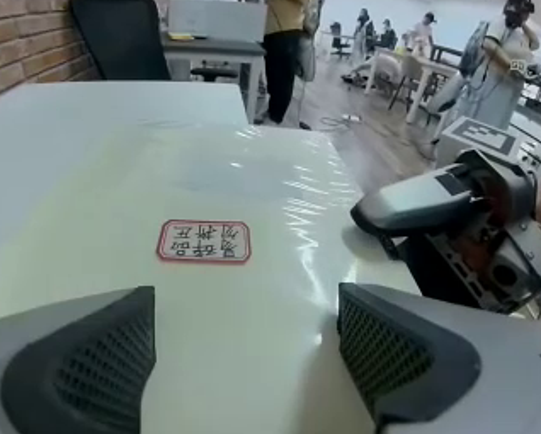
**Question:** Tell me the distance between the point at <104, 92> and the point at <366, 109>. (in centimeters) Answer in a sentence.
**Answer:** Between the point at <104, 92> and the point at <366, 109>, the distance is 322.3 cm.

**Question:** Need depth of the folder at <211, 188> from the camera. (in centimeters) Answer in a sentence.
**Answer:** The folder at <211, 188> lies at roughly 14.0 cm from the camera.

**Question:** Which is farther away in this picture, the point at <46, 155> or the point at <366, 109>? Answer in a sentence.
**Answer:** Between the point at <366, 109> and the point at <46, 155>, the one that lies farther from the camera is the point at <366, 109>.

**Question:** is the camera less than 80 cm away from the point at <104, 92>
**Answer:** yes

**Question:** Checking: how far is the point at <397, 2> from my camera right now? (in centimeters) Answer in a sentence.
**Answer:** Measured from the camera, the point at <397, 2> is 385.4 cm away.

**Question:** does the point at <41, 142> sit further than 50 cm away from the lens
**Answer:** no

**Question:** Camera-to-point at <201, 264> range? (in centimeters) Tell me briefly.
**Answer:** The depth at the point at <201, 264> is 11.4 cm.

